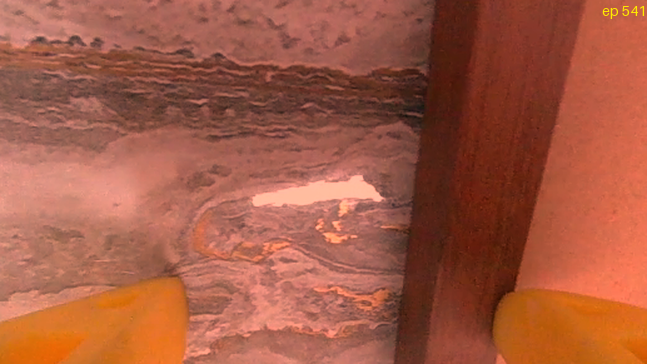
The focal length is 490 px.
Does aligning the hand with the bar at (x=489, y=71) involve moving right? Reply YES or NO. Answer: YES
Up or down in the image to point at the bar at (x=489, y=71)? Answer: Up
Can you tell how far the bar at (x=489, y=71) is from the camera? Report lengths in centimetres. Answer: Roughly 6.5cm
